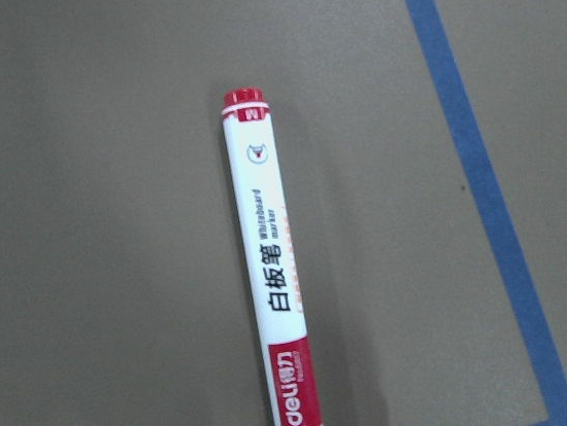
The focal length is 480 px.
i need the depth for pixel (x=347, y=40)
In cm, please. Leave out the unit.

16.5

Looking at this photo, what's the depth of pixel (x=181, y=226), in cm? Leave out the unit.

16.1

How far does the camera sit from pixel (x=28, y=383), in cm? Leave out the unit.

15.8

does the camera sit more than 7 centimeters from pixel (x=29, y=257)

yes

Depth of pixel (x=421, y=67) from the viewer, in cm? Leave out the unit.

16.6

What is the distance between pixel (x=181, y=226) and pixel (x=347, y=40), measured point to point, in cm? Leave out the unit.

8.6

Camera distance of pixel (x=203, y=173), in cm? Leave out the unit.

16.2

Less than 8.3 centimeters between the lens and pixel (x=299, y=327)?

no

